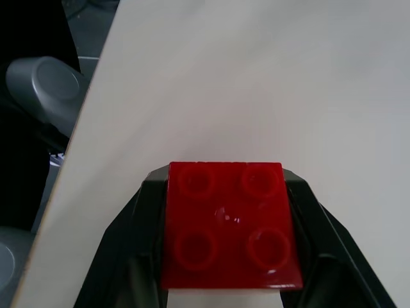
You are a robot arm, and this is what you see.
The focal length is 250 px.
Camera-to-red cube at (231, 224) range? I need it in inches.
2.5 inches from the camera.
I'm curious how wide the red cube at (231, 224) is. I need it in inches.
I'd estimate 1.3 inches.
